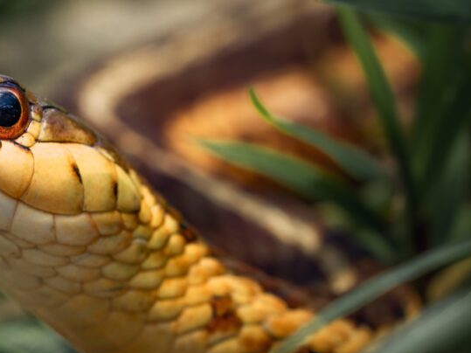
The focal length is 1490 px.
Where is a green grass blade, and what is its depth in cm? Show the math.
Pixel: (382, 106)
Edges: (349, 9), (414, 224)
Size in the image = √((414 − 349)² + (224 − 9)²) = 225 px
True size ≈ 2.2 cm
Depth = focal length × true size ÷ size in the image = 1490 × 2.2 ÷ 225 = 14.6 cm
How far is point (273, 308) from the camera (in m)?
0.135
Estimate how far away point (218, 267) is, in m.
0.135
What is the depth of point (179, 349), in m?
0.130
